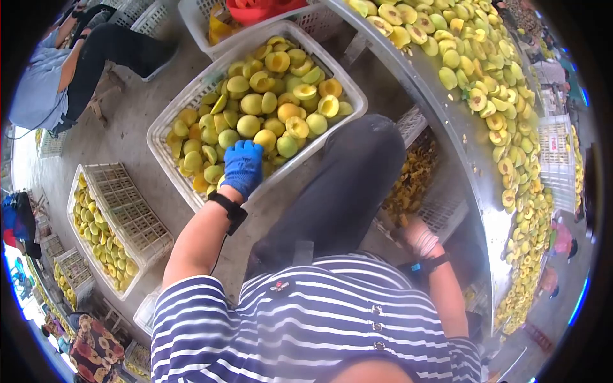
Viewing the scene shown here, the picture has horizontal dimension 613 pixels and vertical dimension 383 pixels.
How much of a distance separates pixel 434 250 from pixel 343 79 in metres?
0.473

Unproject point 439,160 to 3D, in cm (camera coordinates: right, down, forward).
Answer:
(66.7, -15.7, 75.7)

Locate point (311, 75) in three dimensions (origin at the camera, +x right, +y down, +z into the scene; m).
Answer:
(0.030, -0.306, 0.445)

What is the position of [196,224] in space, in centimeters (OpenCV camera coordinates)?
(-16.9, 5.2, 28.9)

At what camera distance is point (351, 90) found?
0.439 metres

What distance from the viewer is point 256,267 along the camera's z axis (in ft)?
1.228

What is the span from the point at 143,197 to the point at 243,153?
653 mm

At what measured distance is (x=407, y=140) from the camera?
0.448 meters

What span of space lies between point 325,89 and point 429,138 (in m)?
0.603

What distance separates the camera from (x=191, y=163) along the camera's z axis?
0.460m

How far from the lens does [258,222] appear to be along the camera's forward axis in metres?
0.766

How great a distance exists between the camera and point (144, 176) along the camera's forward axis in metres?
0.678

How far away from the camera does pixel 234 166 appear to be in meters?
0.405

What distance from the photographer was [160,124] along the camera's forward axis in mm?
422

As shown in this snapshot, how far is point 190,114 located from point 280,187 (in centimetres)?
41.9

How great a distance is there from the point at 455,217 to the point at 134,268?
3.778 feet

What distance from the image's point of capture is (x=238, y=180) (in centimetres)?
38.9

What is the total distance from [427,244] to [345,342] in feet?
1.096
